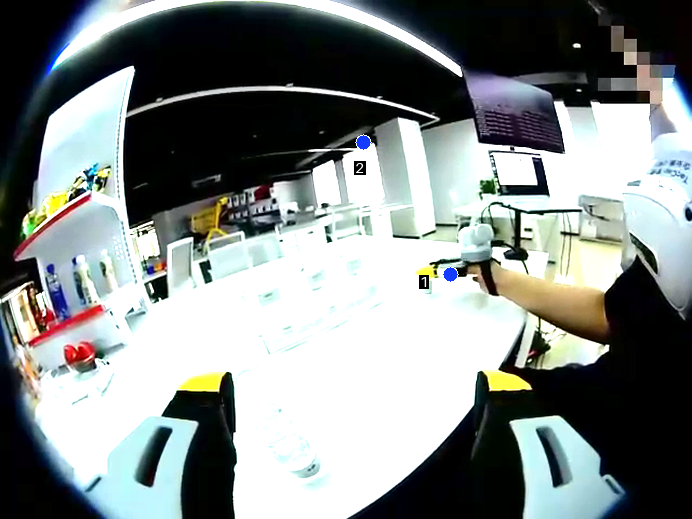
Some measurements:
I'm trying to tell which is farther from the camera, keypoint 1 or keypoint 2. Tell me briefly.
keypoint 2
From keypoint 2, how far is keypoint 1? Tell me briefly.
About 5793 mm.
